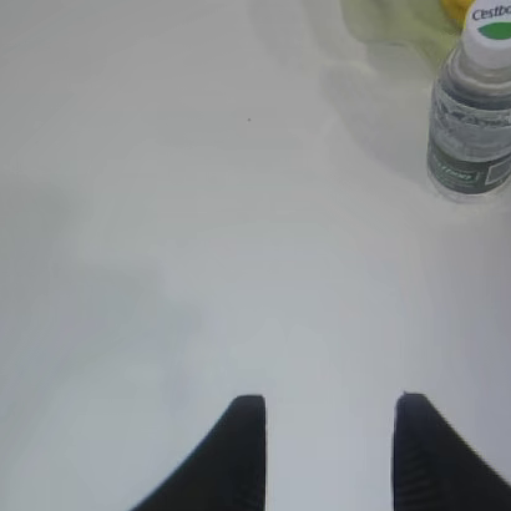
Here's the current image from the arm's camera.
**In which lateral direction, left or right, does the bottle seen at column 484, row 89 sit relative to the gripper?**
Right, as far as I can tell.

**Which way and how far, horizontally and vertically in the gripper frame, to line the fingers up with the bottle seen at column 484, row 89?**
Shift 81mm right and 50mm up.

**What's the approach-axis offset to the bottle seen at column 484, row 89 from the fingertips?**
About 225mm along the axis.

